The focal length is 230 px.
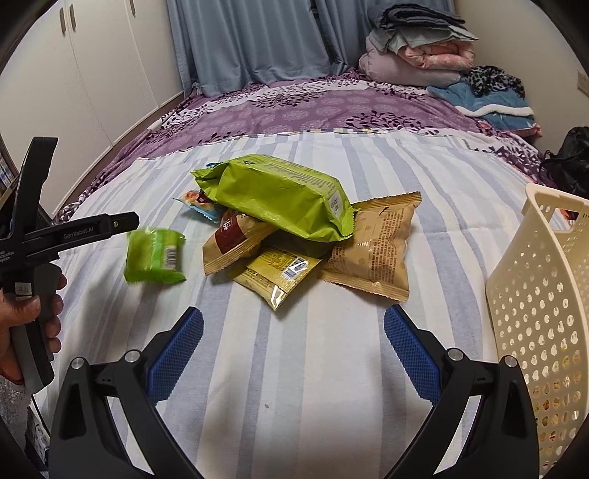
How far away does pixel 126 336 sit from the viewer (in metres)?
0.178

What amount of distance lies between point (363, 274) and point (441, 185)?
0.204 meters

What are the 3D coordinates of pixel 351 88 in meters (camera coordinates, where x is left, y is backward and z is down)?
(-0.277, -0.881, -0.744)

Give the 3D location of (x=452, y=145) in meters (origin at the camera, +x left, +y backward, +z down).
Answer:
(-0.443, -0.474, -0.272)

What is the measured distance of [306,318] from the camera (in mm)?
172

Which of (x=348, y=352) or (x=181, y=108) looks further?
(x=181, y=108)

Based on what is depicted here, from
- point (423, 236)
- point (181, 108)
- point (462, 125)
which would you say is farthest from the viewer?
point (181, 108)

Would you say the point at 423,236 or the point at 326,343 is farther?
the point at 423,236

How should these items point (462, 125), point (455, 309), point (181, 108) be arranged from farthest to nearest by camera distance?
point (181, 108)
point (462, 125)
point (455, 309)

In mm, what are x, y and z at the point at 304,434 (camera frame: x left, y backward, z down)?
(-7, -112, 128)

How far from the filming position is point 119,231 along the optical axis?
0.164 meters

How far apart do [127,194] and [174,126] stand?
70.0cm

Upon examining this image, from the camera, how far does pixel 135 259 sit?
0.652ft

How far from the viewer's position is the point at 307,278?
0.643 ft

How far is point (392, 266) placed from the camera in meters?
0.152

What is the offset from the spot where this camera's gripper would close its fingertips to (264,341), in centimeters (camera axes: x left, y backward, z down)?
(2.4, -3.5, 4.0)

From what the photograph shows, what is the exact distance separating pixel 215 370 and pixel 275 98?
1.041 metres

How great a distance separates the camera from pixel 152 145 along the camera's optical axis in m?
0.779

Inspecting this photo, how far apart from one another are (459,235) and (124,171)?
3.012 ft

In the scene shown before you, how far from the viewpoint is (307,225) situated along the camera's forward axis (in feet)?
0.552

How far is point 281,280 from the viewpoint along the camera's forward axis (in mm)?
182

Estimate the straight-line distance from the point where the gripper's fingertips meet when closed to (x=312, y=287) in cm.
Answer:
6.2

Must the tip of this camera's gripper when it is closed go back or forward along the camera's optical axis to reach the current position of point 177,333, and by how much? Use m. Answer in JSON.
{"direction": "back", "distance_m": 0.048}

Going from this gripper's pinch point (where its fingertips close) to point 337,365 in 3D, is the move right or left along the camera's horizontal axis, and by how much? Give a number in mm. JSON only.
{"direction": "right", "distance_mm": 30}

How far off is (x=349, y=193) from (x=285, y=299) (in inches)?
6.08

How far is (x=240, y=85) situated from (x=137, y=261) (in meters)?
1.370

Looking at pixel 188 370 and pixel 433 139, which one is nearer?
pixel 188 370
